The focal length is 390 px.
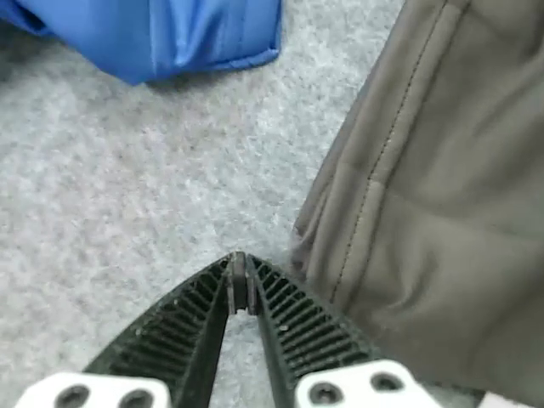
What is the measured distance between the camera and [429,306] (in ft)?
0.386

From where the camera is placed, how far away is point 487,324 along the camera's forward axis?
0.118 meters

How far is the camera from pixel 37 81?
145 mm

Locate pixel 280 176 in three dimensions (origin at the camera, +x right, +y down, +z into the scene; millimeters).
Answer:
(6, -8, 135)

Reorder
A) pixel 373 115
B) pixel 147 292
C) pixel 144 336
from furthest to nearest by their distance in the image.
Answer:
pixel 147 292
pixel 373 115
pixel 144 336

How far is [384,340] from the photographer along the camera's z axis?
0.120 metres

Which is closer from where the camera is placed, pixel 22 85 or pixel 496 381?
pixel 496 381

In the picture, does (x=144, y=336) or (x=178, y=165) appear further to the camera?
(x=178, y=165)

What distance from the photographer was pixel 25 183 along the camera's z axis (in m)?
0.144

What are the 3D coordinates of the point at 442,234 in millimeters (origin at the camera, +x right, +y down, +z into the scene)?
(56, 10, 121)

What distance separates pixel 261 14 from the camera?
0.416 feet

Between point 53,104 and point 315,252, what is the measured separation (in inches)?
4.32

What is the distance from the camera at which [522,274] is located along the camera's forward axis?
0.115 metres

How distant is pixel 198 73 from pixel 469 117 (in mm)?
92

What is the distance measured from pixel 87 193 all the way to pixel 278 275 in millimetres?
78

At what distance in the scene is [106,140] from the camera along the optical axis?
0.464 feet

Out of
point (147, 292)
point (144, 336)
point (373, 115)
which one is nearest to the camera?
point (144, 336)

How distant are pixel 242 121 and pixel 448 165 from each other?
69 millimetres

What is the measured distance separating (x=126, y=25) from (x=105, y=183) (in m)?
0.055

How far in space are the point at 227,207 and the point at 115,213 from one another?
0.041m

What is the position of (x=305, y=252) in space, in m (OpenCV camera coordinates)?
(0.014, 0.017, 0.126)

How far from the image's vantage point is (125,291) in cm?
13.9

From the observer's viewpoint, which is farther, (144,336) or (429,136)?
(429,136)
